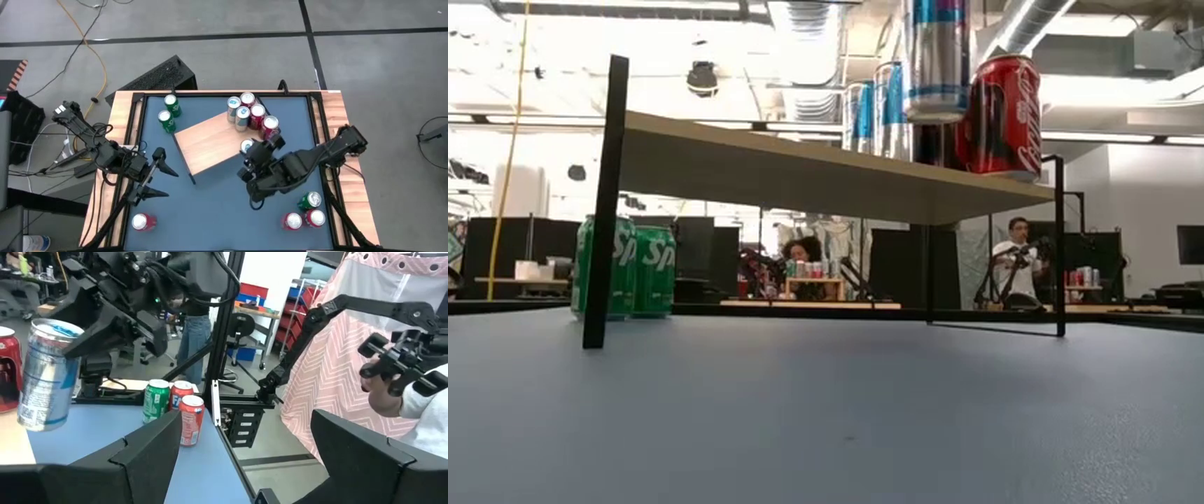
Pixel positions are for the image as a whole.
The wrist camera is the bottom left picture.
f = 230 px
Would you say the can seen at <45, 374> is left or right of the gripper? left
